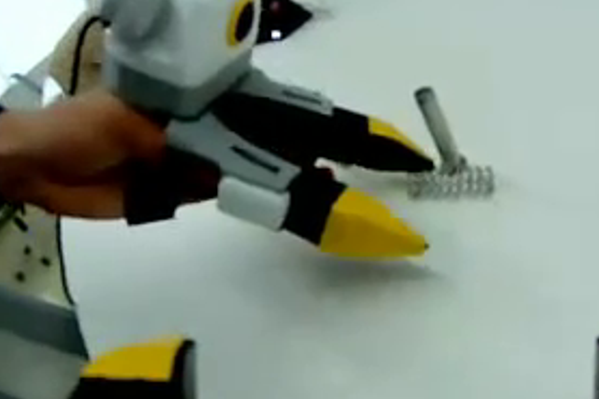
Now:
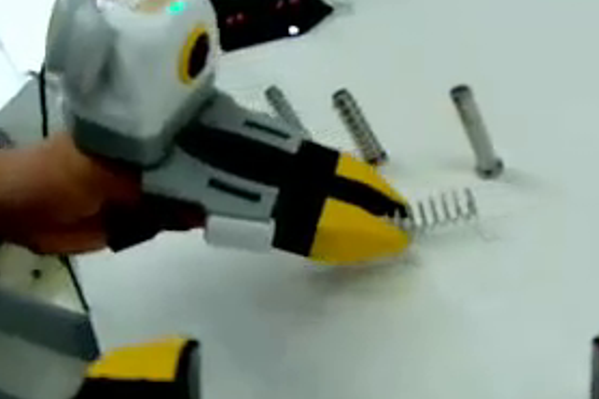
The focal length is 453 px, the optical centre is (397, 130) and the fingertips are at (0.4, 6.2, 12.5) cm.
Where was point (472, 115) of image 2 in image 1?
[436, 116]
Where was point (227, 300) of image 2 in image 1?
[221, 296]
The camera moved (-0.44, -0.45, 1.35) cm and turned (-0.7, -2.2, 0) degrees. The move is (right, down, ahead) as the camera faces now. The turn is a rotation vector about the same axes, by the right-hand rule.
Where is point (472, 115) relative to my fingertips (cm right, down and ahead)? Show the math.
In image 1: (436, 116)
Lens distortion: too large to triangulate
Depth: about 23.5 cm
Right of the camera = (x - centre x) * depth / focal length = (472 - 397) * 23.5 / 453 = 3.9 cm
Down from the camera = (y - centre y) * depth / focal length = (115 - 130) * 23.5 / 453 = -0.8 cm
Offset = (right, down, depth) - fingertips = (3.9, -0.8, 23.5) - (0.4, 6.2, 12.5) = (3.5, -7.0, 11.0) cm
Would closing now pinch that exact spot? no
